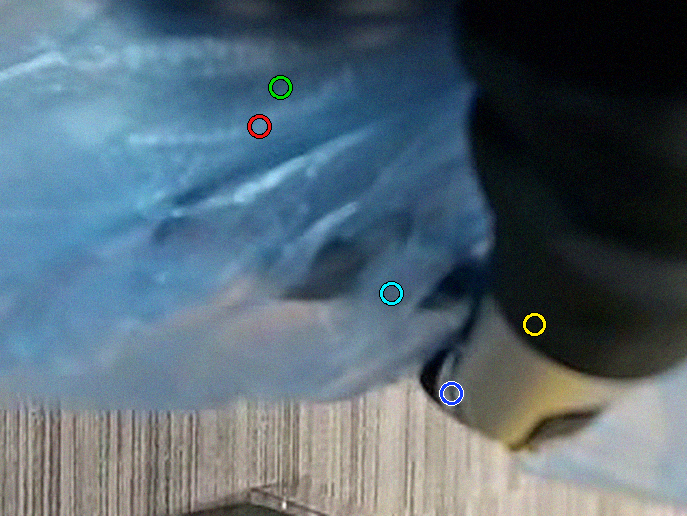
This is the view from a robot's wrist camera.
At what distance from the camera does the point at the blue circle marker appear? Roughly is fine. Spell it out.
ninety-nine millimetres

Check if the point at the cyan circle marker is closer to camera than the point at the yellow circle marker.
no

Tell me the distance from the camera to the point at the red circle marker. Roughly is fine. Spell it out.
ninety-two millimetres

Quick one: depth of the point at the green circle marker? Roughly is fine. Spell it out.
eighty-nine millimetres

